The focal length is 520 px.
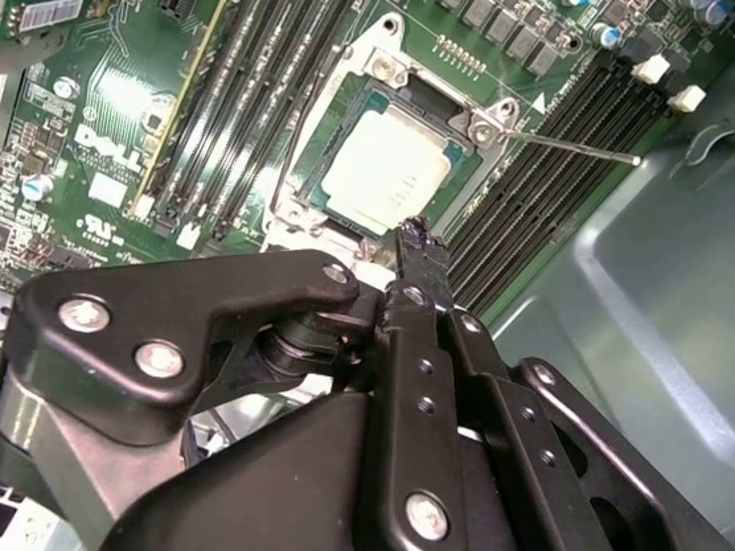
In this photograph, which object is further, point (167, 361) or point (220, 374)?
point (220, 374)

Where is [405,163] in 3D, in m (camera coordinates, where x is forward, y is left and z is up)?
(0.211, -0.015, 0.045)

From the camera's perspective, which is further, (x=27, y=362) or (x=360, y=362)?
(x=360, y=362)

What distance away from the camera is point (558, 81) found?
204mm

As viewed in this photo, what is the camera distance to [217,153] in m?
0.212

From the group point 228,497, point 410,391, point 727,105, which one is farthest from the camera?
point 727,105

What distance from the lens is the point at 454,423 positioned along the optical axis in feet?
0.273

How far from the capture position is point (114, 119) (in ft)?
0.675

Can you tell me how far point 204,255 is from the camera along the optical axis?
0.239 metres

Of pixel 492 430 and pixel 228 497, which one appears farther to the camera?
pixel 492 430

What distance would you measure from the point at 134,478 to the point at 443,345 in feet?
0.248

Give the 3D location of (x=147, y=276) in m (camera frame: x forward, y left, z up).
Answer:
(0.083, 0.035, 0.000)

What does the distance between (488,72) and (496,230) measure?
68mm

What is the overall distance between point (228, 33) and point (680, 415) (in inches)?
7.80

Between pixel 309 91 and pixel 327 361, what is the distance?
12.6 cm

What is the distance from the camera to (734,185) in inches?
7.17

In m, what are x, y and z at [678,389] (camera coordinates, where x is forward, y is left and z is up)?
(0.162, -0.099, -0.036)

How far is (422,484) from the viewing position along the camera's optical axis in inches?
2.63

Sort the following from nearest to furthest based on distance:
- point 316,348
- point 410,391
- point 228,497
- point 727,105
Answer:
point 228,497 → point 410,391 → point 316,348 → point 727,105

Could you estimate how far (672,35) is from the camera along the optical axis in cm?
19.6

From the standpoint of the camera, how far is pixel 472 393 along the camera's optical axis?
104 mm

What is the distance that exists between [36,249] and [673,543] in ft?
0.836

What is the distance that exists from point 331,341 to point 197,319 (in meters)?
0.038
